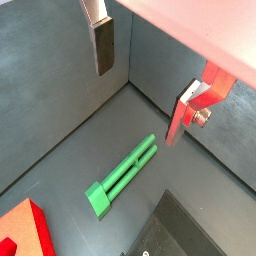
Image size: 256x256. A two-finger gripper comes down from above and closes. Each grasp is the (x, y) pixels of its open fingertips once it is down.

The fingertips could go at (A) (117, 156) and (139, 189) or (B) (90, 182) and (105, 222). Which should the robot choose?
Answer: A

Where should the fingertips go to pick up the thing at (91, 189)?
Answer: [[114, 162], [137, 187]]

